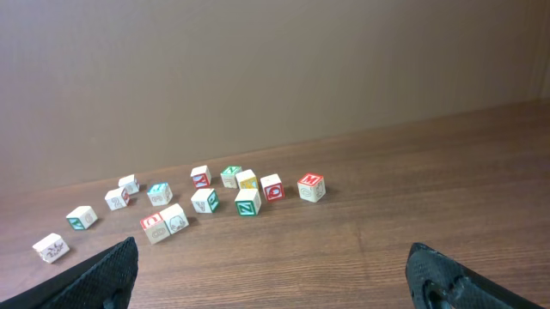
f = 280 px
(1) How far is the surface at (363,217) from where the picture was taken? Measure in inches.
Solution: 14.7 in
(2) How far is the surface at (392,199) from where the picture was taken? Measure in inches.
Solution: 15.5 in
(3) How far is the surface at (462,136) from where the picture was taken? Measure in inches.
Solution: 20.1 in
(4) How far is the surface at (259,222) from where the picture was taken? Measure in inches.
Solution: 16.2 in
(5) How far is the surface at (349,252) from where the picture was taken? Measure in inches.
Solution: 12.9 in
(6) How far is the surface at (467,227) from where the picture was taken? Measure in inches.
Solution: 12.7 in
